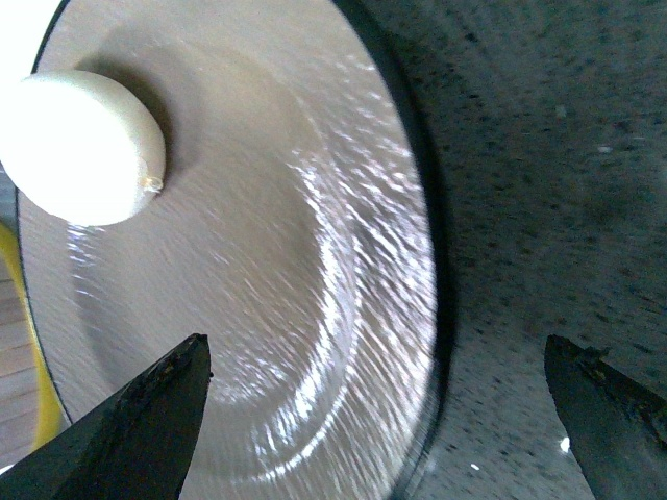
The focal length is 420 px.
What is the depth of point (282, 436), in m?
0.145
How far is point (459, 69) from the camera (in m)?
0.116
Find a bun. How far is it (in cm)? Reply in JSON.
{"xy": [82, 145], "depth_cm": 14.9}
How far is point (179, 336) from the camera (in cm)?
18.6
